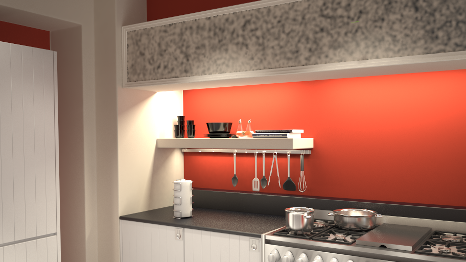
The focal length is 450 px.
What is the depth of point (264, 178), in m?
3.882
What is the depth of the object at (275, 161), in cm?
384.3
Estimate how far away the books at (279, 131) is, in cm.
363.7
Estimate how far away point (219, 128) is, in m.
3.933
